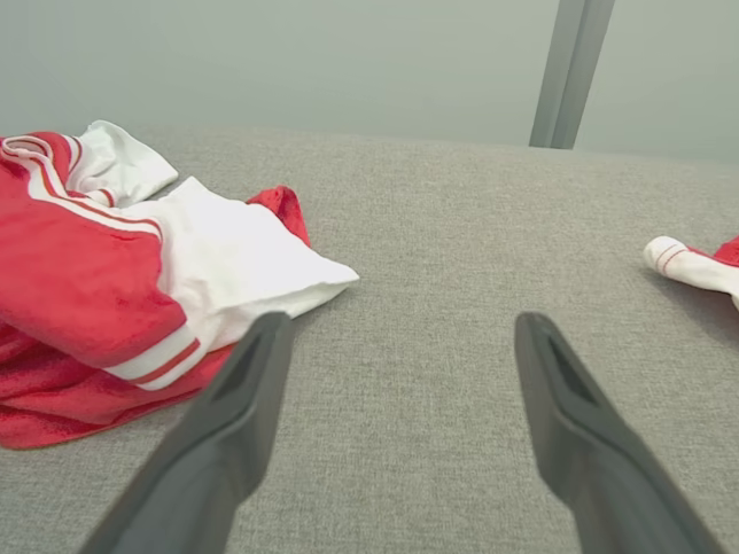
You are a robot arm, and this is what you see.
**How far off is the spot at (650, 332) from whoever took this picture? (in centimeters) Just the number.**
27.0

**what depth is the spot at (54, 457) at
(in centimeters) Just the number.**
20.6

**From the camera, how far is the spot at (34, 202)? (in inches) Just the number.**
10.1

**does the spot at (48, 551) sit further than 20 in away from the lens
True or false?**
false

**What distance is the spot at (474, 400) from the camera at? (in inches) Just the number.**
9.2

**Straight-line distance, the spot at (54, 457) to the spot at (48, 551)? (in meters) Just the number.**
0.037

